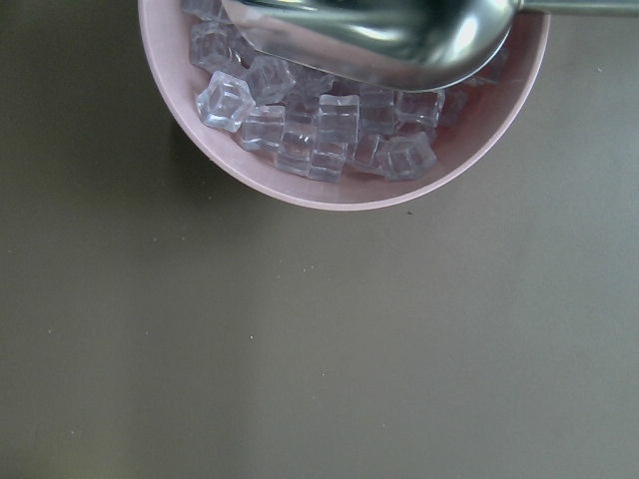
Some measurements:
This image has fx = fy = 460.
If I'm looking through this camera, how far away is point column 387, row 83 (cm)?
23.8 cm
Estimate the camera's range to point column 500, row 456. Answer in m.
0.348 m
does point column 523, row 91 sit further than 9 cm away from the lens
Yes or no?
Yes
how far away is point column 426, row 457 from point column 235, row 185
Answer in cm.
24.8 cm
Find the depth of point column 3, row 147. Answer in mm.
322 mm
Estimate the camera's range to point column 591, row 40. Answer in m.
0.320 m
